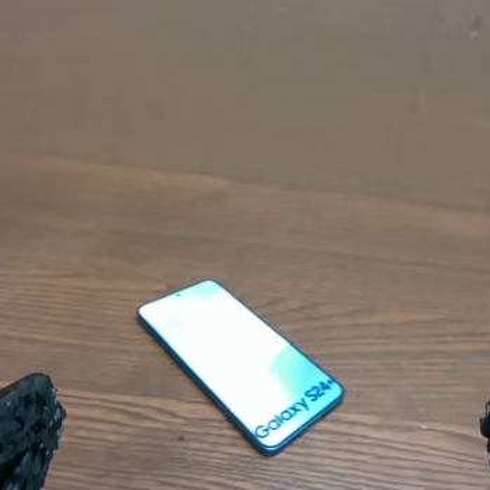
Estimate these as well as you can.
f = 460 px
Q: how far from the phone near (x=263, y=382) are the gripper tips right now
A: about 22.3 cm
